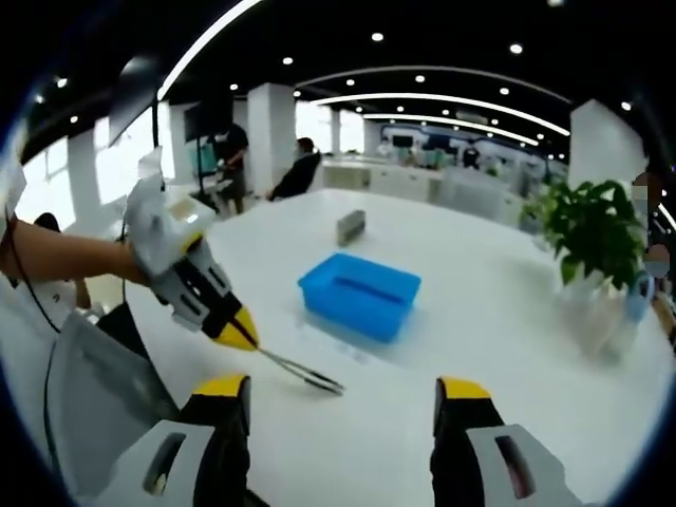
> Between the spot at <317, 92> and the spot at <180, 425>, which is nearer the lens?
The spot at <180, 425>, by the look of it.
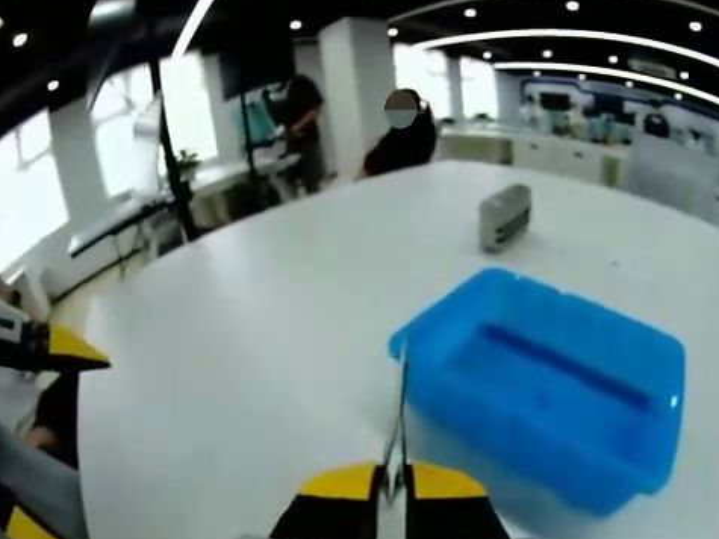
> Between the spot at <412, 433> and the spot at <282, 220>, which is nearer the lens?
The spot at <412, 433>, by the look of it.
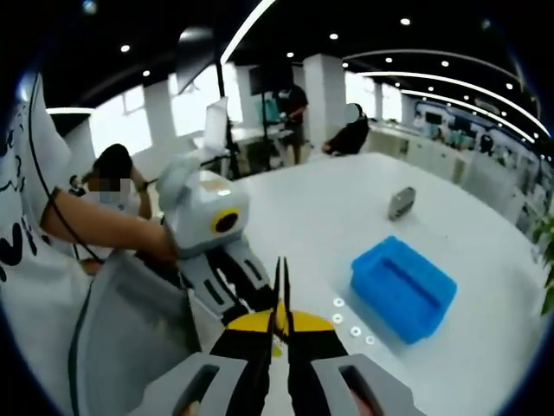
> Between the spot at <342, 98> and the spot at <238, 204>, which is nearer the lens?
The spot at <238, 204>, by the look of it.
